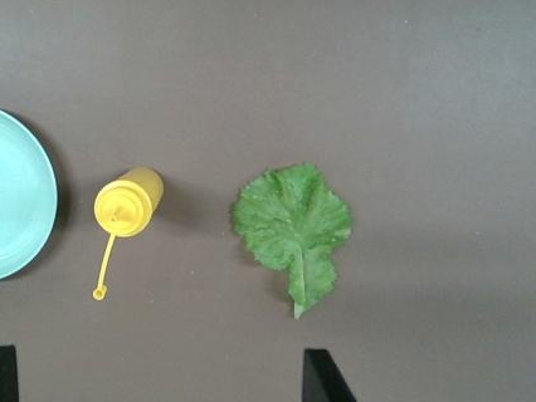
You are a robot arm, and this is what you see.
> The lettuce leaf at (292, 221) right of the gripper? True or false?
True
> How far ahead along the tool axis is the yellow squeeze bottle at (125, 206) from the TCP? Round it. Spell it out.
Nine inches
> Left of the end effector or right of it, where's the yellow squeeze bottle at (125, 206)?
Left
